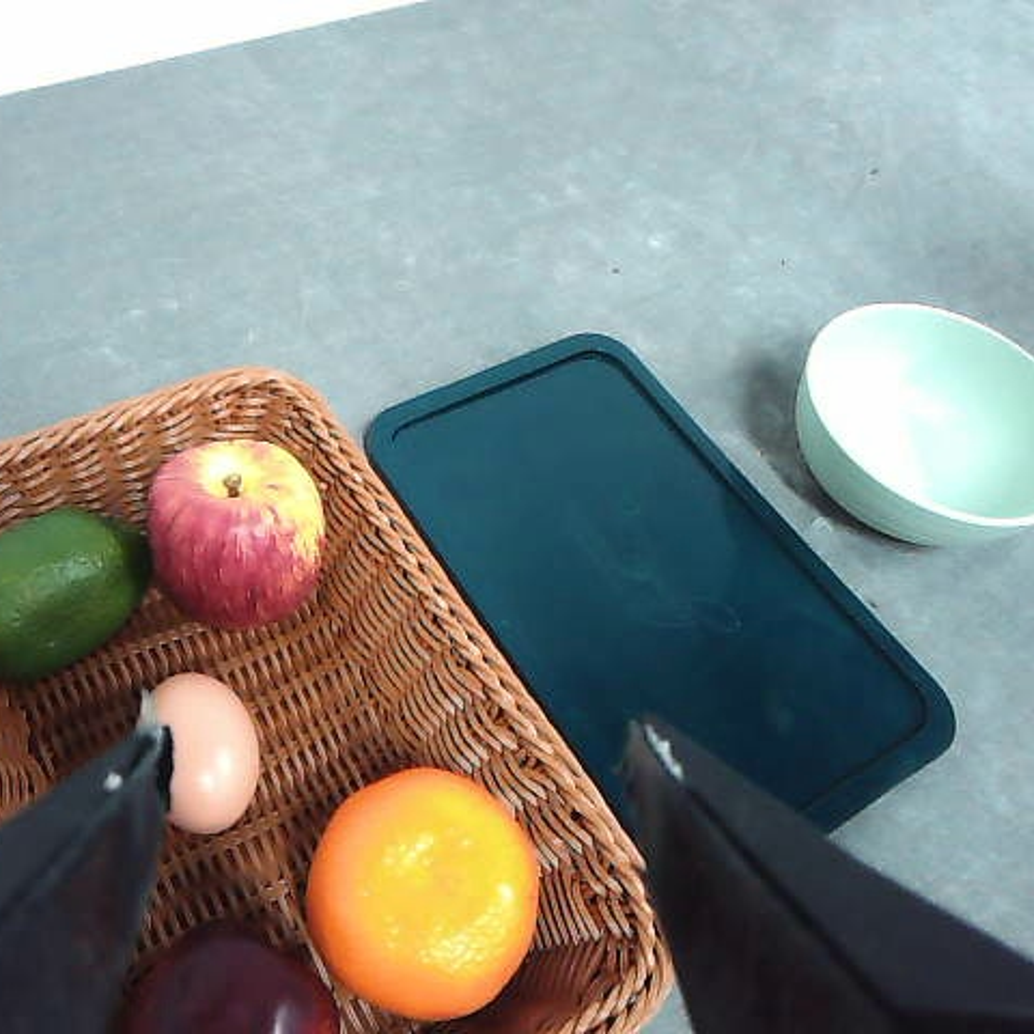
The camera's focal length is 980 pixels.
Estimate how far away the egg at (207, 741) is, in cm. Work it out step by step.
Physical size ≈ 5.6 cm
Edge pixels: (198, 676), (220, 829)
Size in pixels = √((220 - 198)² + (829 - 676)²) = 155 px
Distance = focal length × physical size / size in pixels = 980 × 5.6 / 155 = 35.4 cm
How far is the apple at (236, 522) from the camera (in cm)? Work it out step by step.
Physical size ≈ 7.6 cm
Edge pixels: (236, 440), (236, 627)
Size in pixels = 627 - 440 = 187 px
Distance = focal length × physical size / size in pixels = 980 × 7.6 / 187 = 39.8 cm
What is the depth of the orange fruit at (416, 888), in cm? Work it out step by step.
Physical size ≈ 7.4 cm
Edge pixels: (322, 841), (528, 944)
Size in pixels = √((528 - 322)² + (944 - 841)²) = 230 px
Distance = focal length × physical size / size in pixels = 980 × 7.4 / 230 = 31.5 cm
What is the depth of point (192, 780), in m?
0.343
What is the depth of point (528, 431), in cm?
50.8
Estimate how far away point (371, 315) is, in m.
0.550
